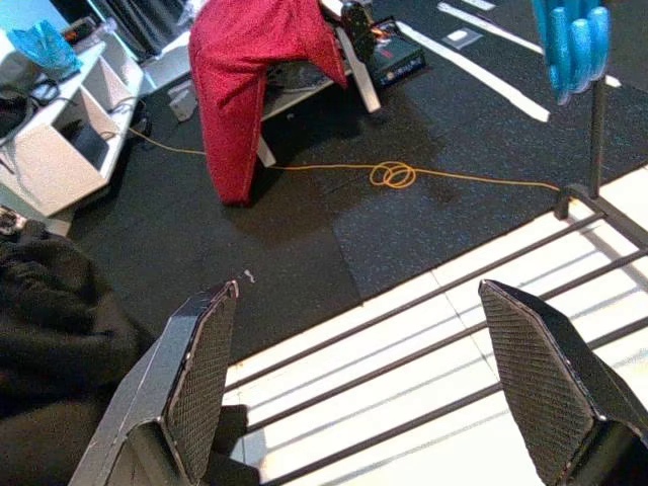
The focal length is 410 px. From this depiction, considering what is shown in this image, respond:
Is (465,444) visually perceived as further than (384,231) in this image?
No

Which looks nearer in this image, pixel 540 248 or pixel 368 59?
pixel 540 248

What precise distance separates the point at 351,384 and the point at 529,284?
413 millimetres

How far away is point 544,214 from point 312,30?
0.777 metres

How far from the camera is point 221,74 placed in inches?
46.84

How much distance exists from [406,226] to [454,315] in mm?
308

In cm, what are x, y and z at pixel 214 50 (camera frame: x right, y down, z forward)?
(-31.9, -54.5, 120.5)

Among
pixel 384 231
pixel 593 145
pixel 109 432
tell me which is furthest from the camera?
pixel 384 231

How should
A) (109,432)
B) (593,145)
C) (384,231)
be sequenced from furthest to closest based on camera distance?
(384,231) → (593,145) → (109,432)

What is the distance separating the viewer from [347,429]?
0.796 m

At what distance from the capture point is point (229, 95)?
1192mm

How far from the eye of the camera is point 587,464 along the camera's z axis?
0.071 metres

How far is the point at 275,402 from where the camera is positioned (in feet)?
2.943

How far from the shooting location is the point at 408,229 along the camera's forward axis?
3.571ft

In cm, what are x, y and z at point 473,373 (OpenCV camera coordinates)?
(27.6, 25.0, 76.9)

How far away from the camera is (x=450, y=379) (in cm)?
77.9

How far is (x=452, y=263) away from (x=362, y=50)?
673 mm

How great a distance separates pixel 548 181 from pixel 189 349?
1.107m

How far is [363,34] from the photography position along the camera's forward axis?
3.813 feet

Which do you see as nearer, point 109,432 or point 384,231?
point 109,432

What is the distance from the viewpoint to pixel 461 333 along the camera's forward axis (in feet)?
2.664

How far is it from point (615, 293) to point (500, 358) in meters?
0.818

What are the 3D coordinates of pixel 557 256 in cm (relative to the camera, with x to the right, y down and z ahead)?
(48.3, 3.8, 86.1)
